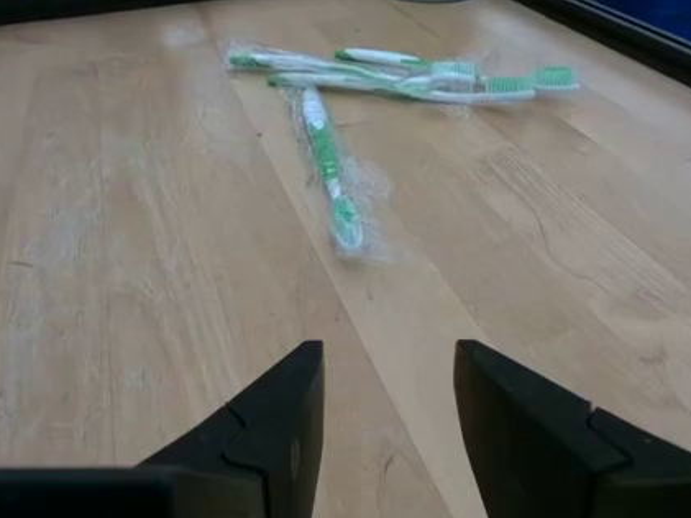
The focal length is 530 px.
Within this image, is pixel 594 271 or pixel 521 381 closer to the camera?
pixel 521 381

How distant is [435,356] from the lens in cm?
20.1

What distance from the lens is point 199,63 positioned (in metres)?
0.42

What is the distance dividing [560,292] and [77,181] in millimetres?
257

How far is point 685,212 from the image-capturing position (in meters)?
0.27

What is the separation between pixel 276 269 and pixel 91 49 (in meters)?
0.33

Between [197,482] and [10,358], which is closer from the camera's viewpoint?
[197,482]

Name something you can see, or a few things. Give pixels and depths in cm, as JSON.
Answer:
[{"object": "loose toothbrushes", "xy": [335, 153], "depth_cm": 30.4}]

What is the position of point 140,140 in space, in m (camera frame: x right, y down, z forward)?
(-0.128, -0.074, 0.328)

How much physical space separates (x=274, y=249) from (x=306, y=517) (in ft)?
0.57

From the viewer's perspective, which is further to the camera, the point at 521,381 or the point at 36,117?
the point at 36,117

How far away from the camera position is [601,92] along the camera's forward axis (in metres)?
0.37

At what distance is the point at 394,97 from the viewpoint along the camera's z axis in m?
0.37

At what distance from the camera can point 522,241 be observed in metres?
0.25

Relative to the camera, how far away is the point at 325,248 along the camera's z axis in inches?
9.83

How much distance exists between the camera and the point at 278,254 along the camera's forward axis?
0.25 meters

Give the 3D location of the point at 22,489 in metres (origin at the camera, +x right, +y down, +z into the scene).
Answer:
(-0.021, 0.015, 0.034)
